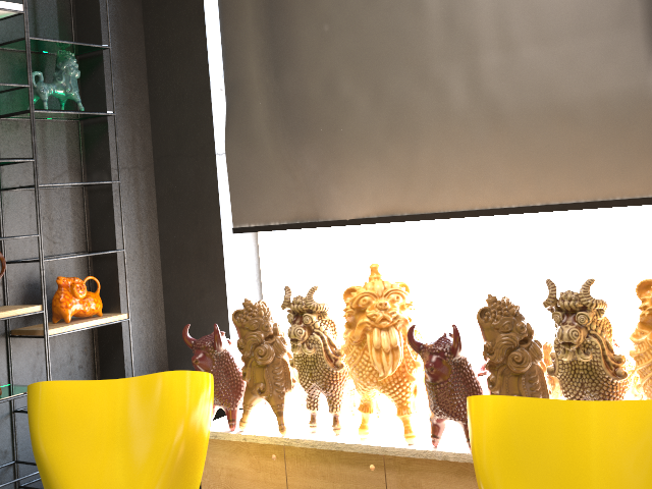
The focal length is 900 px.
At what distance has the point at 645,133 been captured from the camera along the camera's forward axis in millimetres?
3333

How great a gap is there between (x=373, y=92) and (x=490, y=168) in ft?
2.14

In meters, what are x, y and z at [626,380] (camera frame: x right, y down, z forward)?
(0.96, 0.43, 2.94)

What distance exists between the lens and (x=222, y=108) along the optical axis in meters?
4.58

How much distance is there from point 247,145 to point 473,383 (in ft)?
5.88

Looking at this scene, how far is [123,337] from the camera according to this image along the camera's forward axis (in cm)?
458

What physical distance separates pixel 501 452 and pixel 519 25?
1900mm

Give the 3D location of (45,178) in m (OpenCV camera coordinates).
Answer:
(-1.37, -0.32, 4.43)

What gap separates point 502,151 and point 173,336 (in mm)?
2072

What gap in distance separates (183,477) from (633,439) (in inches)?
62.1

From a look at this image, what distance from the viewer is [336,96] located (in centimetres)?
407

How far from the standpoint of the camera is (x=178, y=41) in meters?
4.61

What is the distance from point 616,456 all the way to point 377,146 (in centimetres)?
203

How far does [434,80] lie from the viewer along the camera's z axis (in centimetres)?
381

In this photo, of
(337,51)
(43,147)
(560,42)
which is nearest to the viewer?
(560,42)

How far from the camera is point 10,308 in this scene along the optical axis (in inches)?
160

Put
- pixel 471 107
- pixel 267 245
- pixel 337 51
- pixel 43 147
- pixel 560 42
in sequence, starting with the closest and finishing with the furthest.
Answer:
pixel 560 42
pixel 471 107
pixel 337 51
pixel 43 147
pixel 267 245

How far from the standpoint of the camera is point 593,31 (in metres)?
3.41

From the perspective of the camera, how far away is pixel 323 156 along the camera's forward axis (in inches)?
162

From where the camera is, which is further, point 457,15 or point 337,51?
point 337,51

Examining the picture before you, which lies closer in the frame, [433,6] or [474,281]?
[433,6]

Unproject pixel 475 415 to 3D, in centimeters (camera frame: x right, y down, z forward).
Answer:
(39, 44, 240)

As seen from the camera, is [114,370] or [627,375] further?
[114,370]
